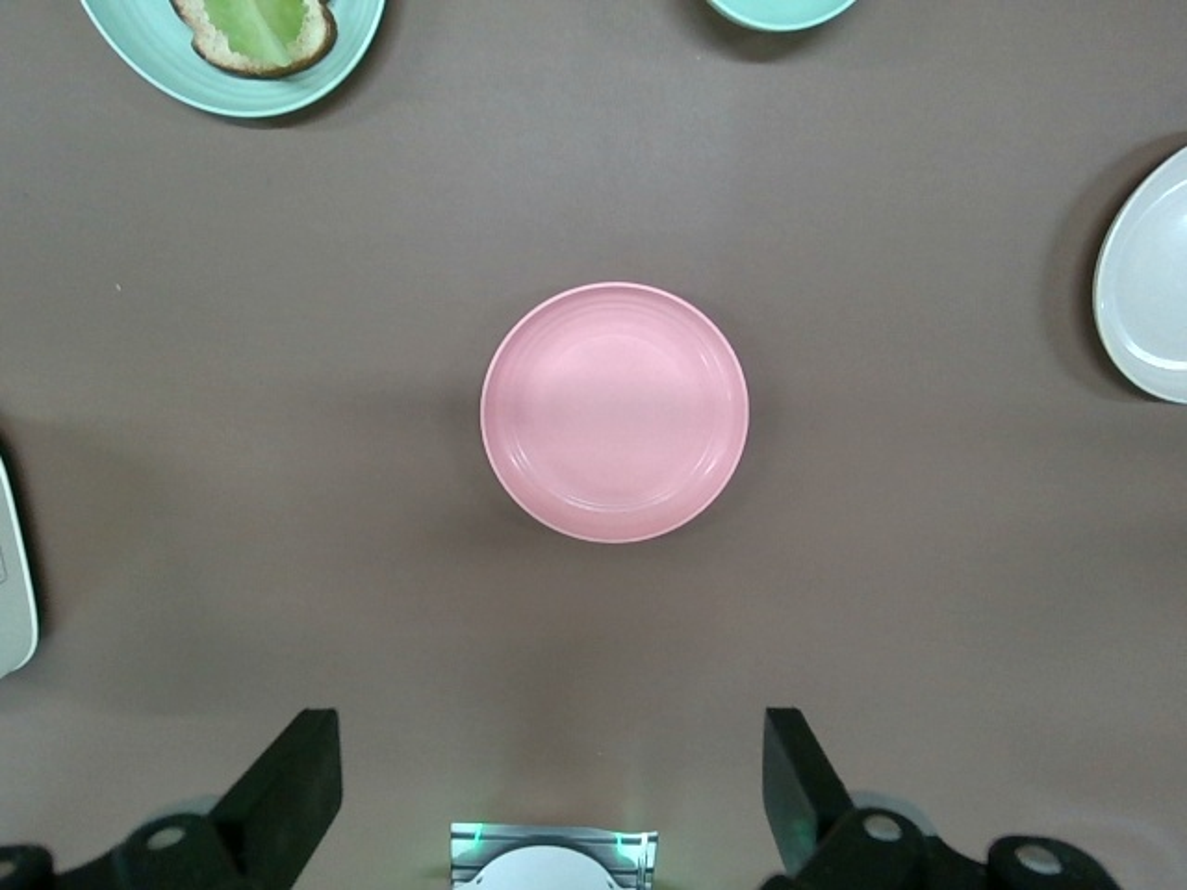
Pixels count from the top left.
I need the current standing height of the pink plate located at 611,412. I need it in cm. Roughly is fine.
about 2 centimetres
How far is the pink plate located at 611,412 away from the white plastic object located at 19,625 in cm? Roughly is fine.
about 51 centimetres
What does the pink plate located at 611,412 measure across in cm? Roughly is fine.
about 20 centimetres
